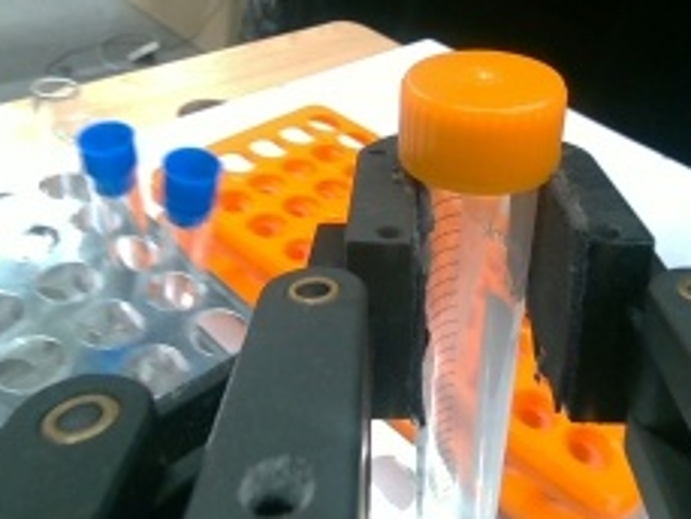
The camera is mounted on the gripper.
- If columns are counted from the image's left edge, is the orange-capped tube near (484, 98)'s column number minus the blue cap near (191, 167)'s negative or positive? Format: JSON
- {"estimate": "positive"}
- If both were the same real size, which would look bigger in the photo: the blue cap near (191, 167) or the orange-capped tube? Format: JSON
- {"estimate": "the orange-capped tube"}
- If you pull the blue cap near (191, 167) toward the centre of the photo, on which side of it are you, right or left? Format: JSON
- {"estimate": "right"}
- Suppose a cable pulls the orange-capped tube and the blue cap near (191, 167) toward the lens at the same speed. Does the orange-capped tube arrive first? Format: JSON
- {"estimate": "yes"}
